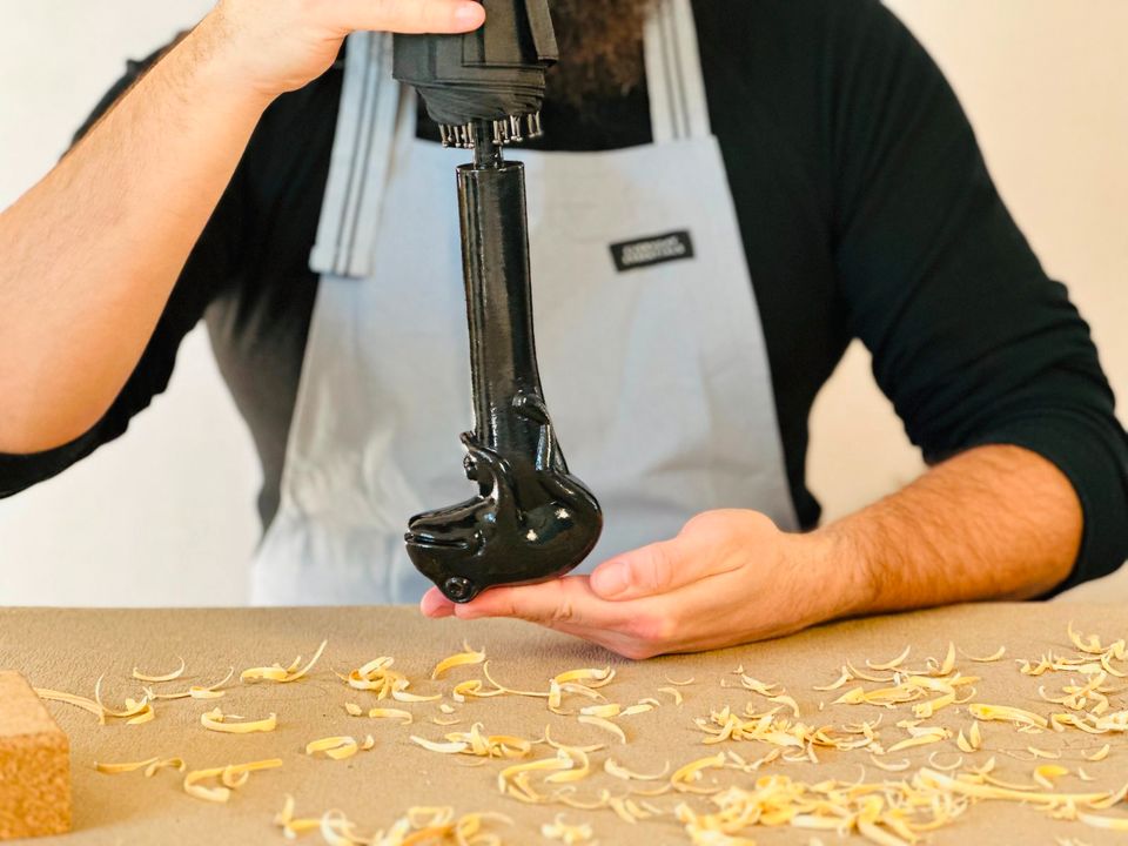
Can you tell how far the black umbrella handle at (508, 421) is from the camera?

83.1 centimeters.

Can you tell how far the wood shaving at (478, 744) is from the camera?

77.0 centimeters.

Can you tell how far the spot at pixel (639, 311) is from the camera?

117.5 centimeters.

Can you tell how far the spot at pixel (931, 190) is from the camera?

119.4 centimeters.

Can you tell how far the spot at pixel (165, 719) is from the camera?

80.2 centimeters.

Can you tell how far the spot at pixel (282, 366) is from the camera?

120.4 centimeters.

